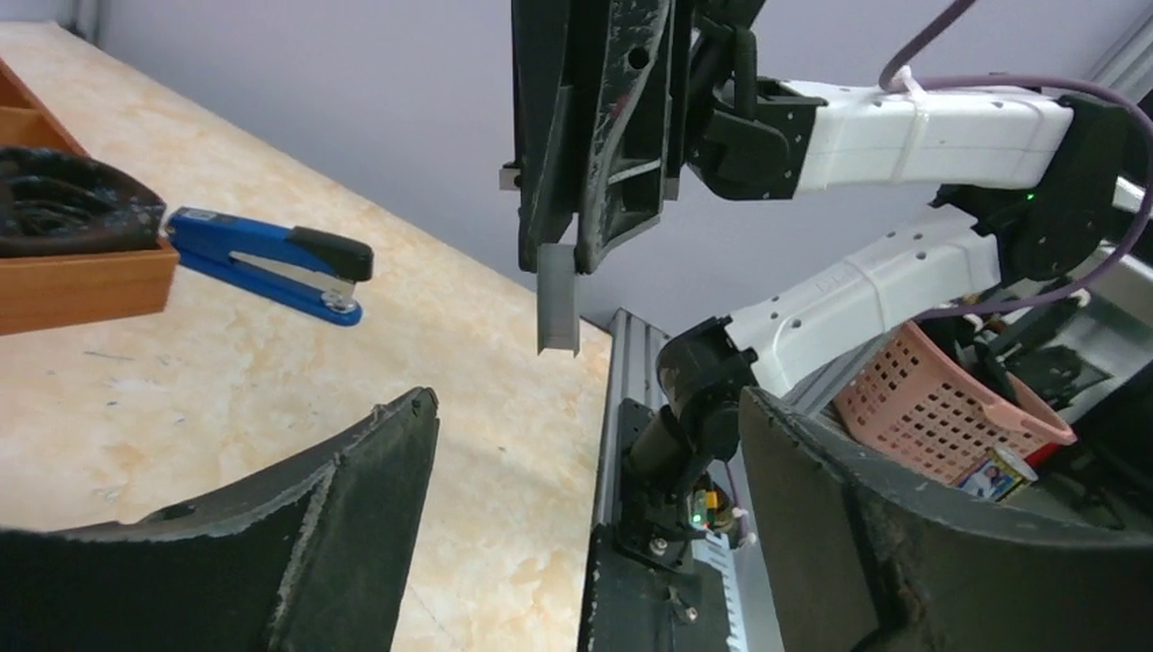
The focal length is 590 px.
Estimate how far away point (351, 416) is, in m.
0.411
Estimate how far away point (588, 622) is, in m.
0.378
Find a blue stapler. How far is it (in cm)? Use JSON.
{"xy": [302, 265], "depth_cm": 45.5}
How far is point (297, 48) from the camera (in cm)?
68.5
